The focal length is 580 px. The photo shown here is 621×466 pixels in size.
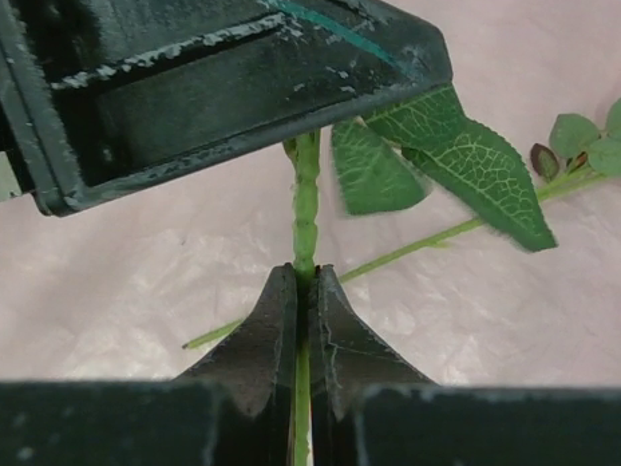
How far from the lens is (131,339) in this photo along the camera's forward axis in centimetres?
38.6

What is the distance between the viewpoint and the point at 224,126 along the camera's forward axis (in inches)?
4.71

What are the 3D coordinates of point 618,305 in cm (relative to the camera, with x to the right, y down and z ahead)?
(20.1, 4.7, 37.7)

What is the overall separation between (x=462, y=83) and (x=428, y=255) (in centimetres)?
13.5

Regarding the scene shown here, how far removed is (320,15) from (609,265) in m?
0.34

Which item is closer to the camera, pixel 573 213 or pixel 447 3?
pixel 573 213

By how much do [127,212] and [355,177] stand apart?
0.969 feet

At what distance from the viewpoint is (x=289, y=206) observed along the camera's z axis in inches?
16.26

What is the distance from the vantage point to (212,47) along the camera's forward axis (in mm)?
116

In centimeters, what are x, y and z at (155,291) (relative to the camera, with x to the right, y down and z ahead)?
(-10.5, 3.9, 39.4)

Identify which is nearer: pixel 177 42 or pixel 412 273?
pixel 177 42

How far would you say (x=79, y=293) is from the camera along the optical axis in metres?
0.40

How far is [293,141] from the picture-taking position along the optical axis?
0.14 metres

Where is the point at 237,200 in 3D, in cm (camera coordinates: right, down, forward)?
(-5.1, -2.3, 40.7)

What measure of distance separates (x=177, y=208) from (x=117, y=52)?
29.6 centimetres

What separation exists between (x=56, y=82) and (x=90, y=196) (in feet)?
0.07

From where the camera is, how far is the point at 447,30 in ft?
1.45

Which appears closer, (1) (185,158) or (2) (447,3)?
(1) (185,158)

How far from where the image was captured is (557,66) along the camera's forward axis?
0.43 metres

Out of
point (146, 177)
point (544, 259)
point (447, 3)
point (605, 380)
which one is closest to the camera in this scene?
point (146, 177)

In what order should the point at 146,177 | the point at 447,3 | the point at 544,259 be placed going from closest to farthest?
the point at 146,177, the point at 544,259, the point at 447,3

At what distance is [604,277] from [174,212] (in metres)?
0.29

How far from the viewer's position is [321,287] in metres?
0.12
